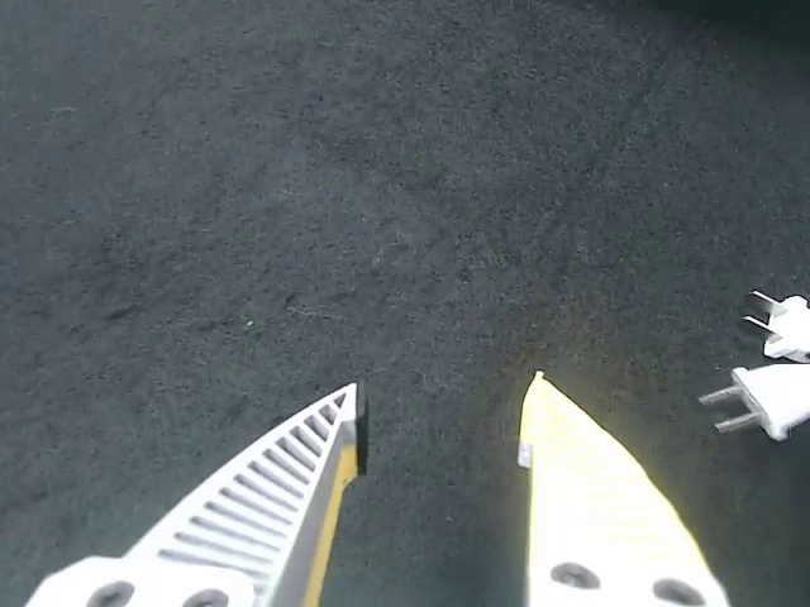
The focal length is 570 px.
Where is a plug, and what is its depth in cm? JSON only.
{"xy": [786, 331], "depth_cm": 21.0}
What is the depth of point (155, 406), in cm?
18.9
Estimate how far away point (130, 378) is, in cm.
19.3
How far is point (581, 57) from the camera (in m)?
0.274
